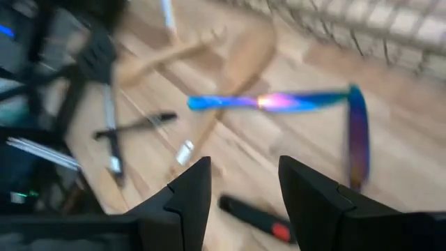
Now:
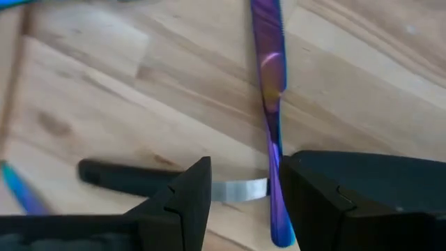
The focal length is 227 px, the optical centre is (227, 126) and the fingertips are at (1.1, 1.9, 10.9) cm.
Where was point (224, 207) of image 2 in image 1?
out of view
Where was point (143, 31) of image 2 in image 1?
[279, 129]
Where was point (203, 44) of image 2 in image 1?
[314, 141]
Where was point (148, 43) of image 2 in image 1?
[280, 135]
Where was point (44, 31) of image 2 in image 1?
[227, 120]
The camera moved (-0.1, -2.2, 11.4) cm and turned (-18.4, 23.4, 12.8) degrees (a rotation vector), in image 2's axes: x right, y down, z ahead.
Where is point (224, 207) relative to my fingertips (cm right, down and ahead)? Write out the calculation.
Same point in image 1: out of view, so can't triangulate
Estimated depth ≈ 19.4 cm
Right of the camera = (x − centre x) × depth ÷ focal length = (224 − 227) × 19.4 ÷ 227 = -0.3 cm
Down from the camera = (y − centre y) × depth ÷ focal length = (207 − 126) × 19.4 ÷ 227 = 6.9 cm
Offset = (right, down, depth) − fingertips = (-0.3, 6.9, 19.4) − (1.1, 1.9, 10.9) = (-1.4, 5.0, 8.5) cm
Between the fingers? no
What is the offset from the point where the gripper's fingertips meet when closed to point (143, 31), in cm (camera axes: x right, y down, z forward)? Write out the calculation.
Same point in image 1: (279, 129)
Lens distortion: small
With the camera's turn undone = (279, 129) rotated by (18.4, -23.4, -12.8) degrees = (176, 52)
Disparity in x = 176 − 143 = 33 px
Pixels from centre = 176 − 227 = -51 px
Depth = (focal length × move right − pixels from centre × move ahead) ÷ disparity = (227 × (-0.1) − (-51) × 11.4) ÷ 33 = (-22.7 − (-581.4)) ÷ 33 = 558.7 ÷ 33 = 16.9 cm
Right of the camera = (x − centre x) × depth ÷ focal length = (143 − 227) × 16.9 ÷ 227 = -6.3 cm
Down from the camera = (y − centre y) × depth ÷ focal length = (31 − 126) × 16.9 ÷ 227 = -7.1 cm
Offset = (right, down, depth) − fingertips = (-6.3, -7.1, 16.9) − (1.1, 1.9, 10.9) = (-7.4, -9.0, 6.0) cm
Between the fingers? no
